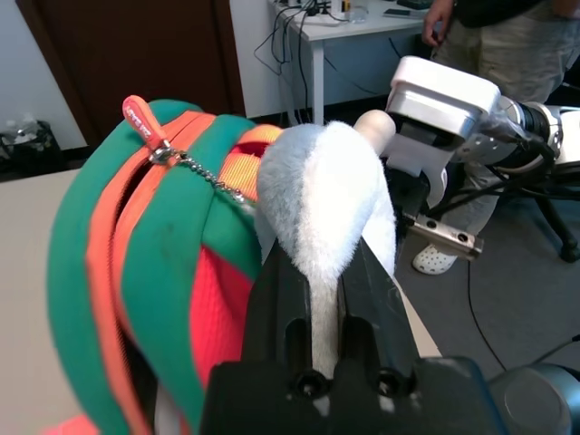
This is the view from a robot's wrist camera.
Operator: Depth-wise, the person at (479, 28) or the spot at (326, 217): which comes first?
Robot: The spot at (326, 217).
Operator: How far does the spot at (491, 19) lie from the point of view of this shot? No need to be exact.
Robot: Approx. 0.86 m.
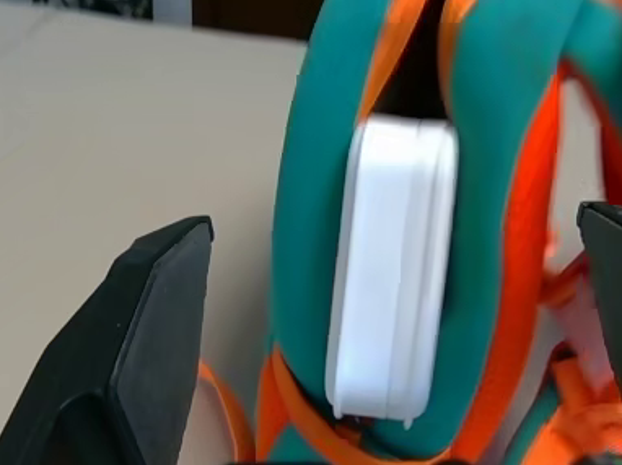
Operator: Depth-wise, the spot at (61, 360) or the pencil case at (316, 205): which comes first?
Robot: The spot at (61, 360).
Operator: How far does the spot at (469, 225) lie from the point of view of this shot? No need to be exact.
Robot: Approx. 0.18 m.
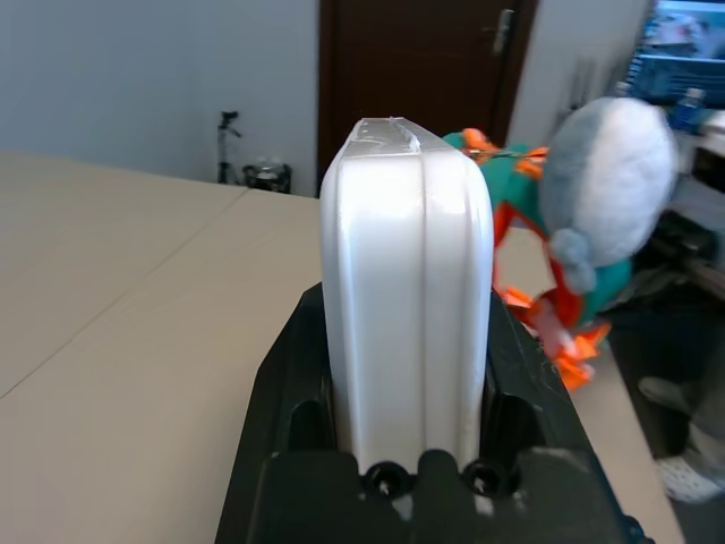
Operator: Depth-wise, the pencil case at (407, 227) or the spot at (479, 71): which comes first?
Robot: The pencil case at (407, 227).
Operator: How far does the spot at (184, 109) lie from the point of view of this shot? No need to be exact.
Robot: Approx. 2.27 m.
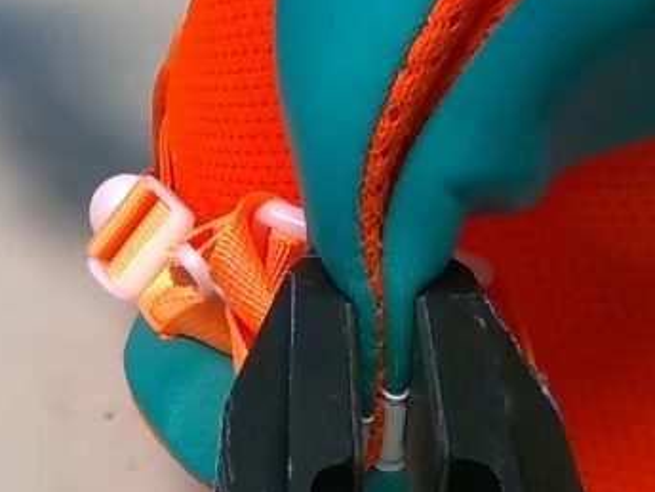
Operator: Depth-wise, the spot at (40, 443) or the spot at (522, 386): which comes first?
Robot: The spot at (522, 386).
Operator: How far does the spot at (99, 128) lie from the point of view of this shot? No need to be exact.
Robot: Approx. 0.33 m.
